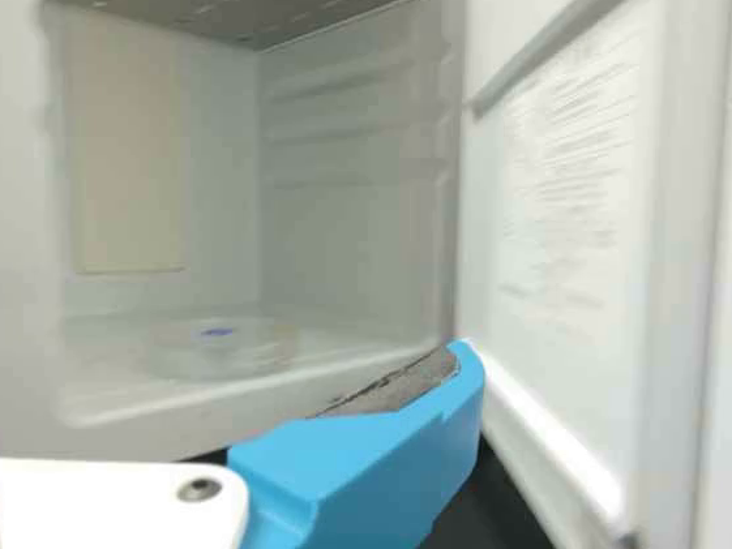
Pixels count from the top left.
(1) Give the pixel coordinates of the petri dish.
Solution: (236, 352)
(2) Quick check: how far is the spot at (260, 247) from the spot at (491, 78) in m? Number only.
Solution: 0.357
